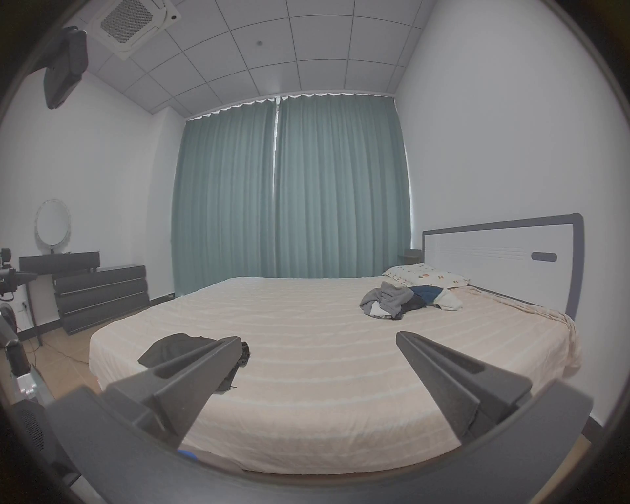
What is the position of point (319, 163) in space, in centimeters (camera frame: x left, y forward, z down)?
(-5.4, 194.2, -109.2)

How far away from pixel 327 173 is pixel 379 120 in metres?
1.090

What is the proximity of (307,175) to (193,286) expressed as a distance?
2212mm

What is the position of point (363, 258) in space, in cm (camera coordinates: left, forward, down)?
(-58.5, 198.4, 7.7)

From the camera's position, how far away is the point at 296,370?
397 mm

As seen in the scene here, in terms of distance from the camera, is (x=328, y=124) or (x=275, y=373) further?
(x=328, y=124)

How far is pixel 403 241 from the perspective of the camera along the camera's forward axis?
6.444 feet

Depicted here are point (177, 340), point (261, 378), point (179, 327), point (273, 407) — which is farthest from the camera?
point (179, 327)

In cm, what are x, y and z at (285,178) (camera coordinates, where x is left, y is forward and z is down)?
(36.1, 197.1, -89.8)

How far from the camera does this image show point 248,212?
2035 millimetres

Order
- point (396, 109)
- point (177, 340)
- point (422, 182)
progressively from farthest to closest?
point (396, 109), point (422, 182), point (177, 340)

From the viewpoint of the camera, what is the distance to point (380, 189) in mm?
1921

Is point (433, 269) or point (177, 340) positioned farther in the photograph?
point (433, 269)

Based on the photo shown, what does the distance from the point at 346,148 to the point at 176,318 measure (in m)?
2.302

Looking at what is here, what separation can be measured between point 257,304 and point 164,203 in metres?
2.312

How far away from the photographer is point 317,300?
988 millimetres

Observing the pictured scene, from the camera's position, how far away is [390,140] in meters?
1.860

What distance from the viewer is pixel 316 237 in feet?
6.544

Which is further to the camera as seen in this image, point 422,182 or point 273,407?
point 422,182

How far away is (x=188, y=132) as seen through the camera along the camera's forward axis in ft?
6.602

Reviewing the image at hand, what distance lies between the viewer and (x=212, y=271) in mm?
2091

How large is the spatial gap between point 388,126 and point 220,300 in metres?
2.686

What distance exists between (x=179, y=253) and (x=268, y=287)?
180.1cm
